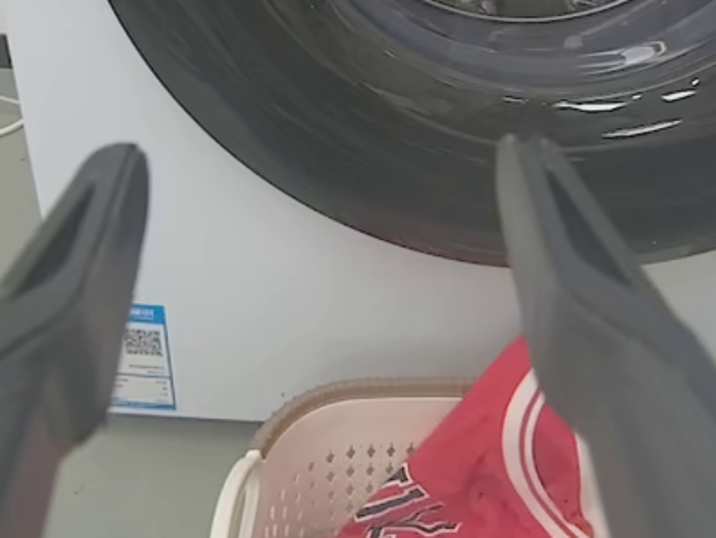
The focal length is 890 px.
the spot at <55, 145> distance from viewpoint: 54.3cm.
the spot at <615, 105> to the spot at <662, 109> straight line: 2.5cm.
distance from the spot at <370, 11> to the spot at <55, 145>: 21.4cm.
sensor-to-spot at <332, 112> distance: 48.3cm.
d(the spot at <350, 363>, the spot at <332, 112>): 22.5cm.
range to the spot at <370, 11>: 49.1cm.
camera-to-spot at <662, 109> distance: 47.3cm.
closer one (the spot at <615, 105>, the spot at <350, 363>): The spot at <615, 105>.
